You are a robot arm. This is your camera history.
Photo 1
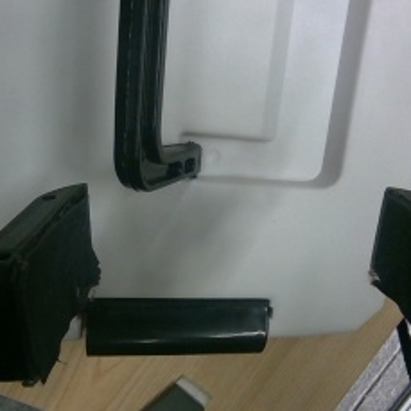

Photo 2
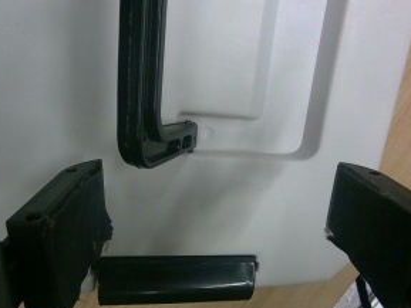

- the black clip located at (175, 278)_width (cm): 2.1
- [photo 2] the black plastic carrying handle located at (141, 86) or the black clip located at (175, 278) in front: black plastic carrying handle
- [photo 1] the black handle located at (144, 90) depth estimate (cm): 8.7
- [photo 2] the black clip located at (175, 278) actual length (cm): 6.9
